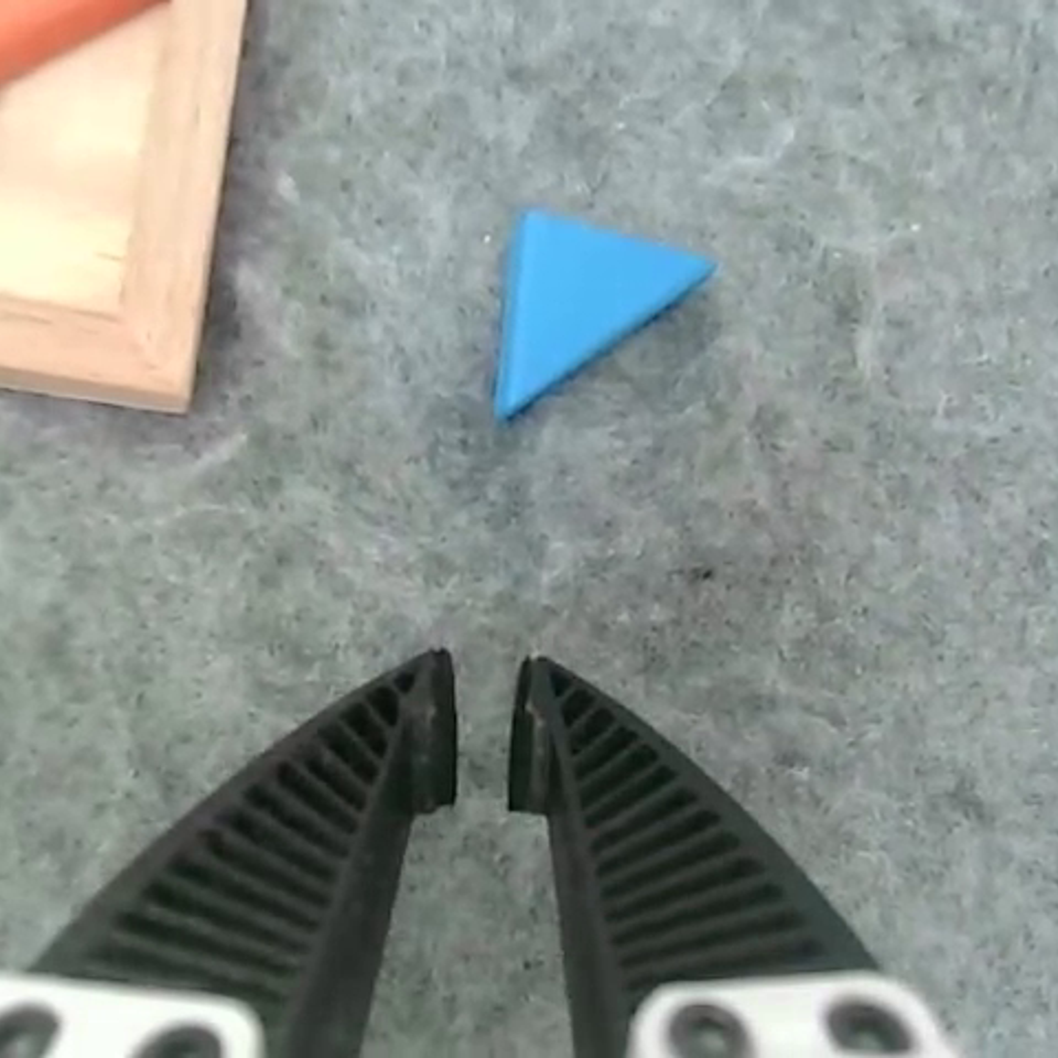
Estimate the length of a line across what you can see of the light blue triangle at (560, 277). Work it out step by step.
Physical size ~ 2.6 cm
Edges: (519, 218), (608, 346)
Apparent size = sqrt((608 - 519)**2 + (346 - 218)**2) = 156 px
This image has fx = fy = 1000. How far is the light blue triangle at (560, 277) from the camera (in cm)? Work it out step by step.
Depth = focal length * physical size / apparent size = 1000 * 2.6 / 156 = 16.7 cm
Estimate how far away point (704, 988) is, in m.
0.077
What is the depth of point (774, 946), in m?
0.084
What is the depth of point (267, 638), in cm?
15.0
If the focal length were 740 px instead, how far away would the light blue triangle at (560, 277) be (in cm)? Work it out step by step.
Depth = focal length * physical size / apparent size = 740 * 2.6 / 156 = 12.3 cm
